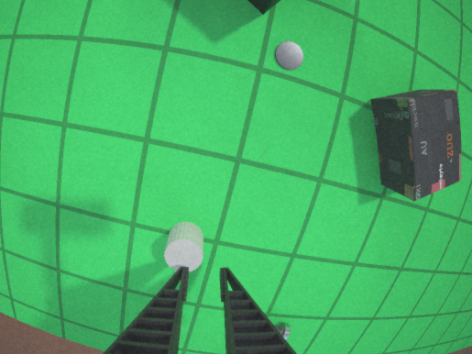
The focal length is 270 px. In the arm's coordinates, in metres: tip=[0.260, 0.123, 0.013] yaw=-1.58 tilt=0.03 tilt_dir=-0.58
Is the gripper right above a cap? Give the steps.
Cap: at (184, 247)
Going straight down, the gripper lands at: (204, 246)
Gap right in the picture: about -0.012 m
Gap up in the picture: about 0.013 m
Picture right, in the arm's axes = (cos(yaw), sin(yaw)) = (cos(-1.58), sin(-1.58)) = (-0.009, -1.000)
Picture up, in the arm's axes = (-sin(yaw), cos(yaw)) = (1.000, -0.009)
Move = gap right * picture right + gap up * picture up = -0.012 * (-0.009, -1.000) + 0.013 * (1.000, -0.009) = (0.013, 0.012) m
New position = tip + move = (0.260, 0.123) + (0.013, 0.012) = (0.273, 0.135) m
Length of the move = sqrt(0.013^2 + 0.012^2) = 0.018 m
Lined up (within 0.02 m)? 0.018 < 0.02, so yes
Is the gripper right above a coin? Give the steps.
Coin: at (289, 55)
Going straight down, the gripper lands at: (204, 246)
Gap right in the picture: about 0.051 m
Gap up in the picture: about 0.129 m
Picture right, in the arm's axes = (cos(yaw), sin(yaw)) = (cos(-1.58), sin(-1.58)) = (-0.009, -1.000)
Picture up, in the arm's axes = (-sin(yaw), cos(yaw)) = (1.000, -0.009)
Move = gap right * picture right + gap up * picture up = 0.051 * (-0.009, -1.000) + 0.129 * (1.000, -0.009) = (0.129, -0.052) m
New position = tip + move = (0.260, 0.123) + (0.129, -0.052) = (0.389, 0.071) m
Length of the move = sqrt(0.129^2 + (-0.052)^2) = 0.139 m
Lined up (within 0.02 m)? 0.139 >= 0.02, so no
